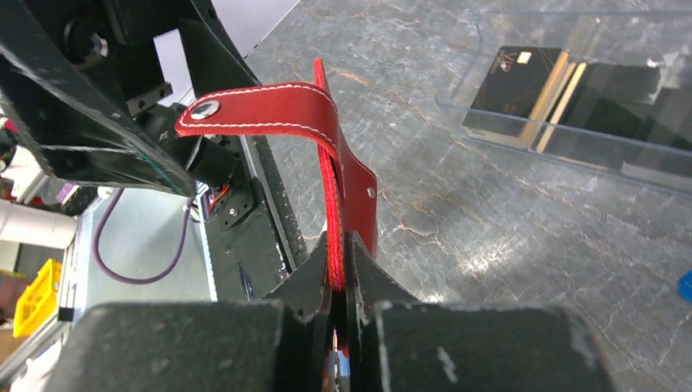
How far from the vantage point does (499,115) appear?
30.0 cm

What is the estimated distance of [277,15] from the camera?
643mm

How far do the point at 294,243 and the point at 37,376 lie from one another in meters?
0.526

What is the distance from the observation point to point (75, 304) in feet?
2.273

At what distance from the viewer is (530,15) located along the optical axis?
347 millimetres

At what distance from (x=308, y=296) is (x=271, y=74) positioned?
0.566 m

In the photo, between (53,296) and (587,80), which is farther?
(53,296)

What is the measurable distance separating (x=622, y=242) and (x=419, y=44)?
29.6 centimetres

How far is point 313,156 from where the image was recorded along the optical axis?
0.455 m

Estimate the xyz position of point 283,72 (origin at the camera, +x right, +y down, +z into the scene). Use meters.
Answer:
(-0.098, -0.202, 0.567)

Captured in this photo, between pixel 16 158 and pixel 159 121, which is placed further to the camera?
pixel 16 158

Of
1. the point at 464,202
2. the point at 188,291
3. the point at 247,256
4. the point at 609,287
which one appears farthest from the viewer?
the point at 188,291

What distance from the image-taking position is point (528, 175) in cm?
29.6

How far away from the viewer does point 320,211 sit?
1.364 ft

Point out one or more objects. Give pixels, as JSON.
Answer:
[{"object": "clear card holder", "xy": [587, 90]}, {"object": "small red wallet", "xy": [347, 163]}]

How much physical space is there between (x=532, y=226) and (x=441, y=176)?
0.094 m

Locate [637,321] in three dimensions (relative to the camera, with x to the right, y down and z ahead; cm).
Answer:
(18.9, 8.0, 22.5)

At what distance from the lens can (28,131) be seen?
173mm
